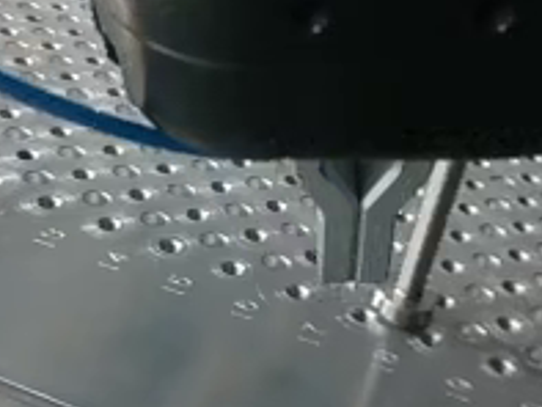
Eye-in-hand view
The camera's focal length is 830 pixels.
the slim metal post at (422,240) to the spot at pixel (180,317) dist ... 68 millimetres
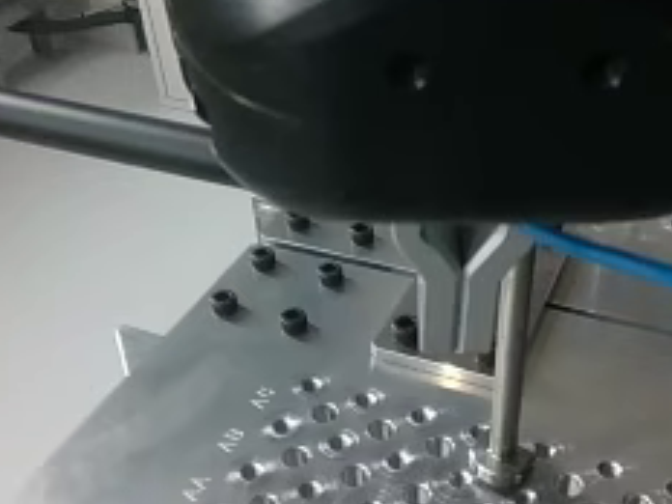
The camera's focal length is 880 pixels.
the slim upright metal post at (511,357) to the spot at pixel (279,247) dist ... 156 millimetres
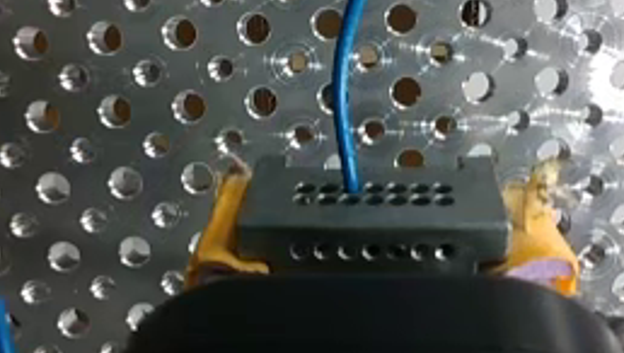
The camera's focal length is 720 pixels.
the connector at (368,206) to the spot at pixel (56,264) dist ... 131 millimetres
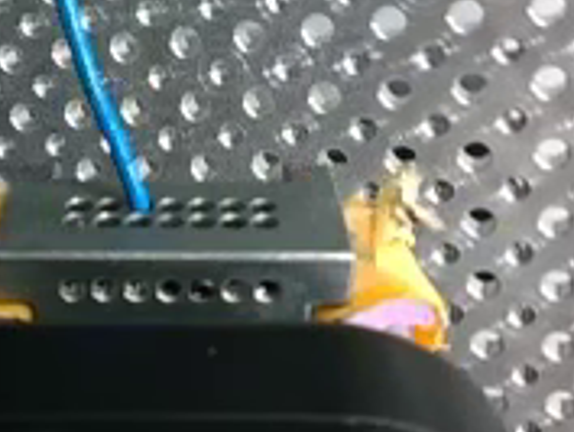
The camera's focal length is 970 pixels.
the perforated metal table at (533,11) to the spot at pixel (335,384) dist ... 202 millimetres
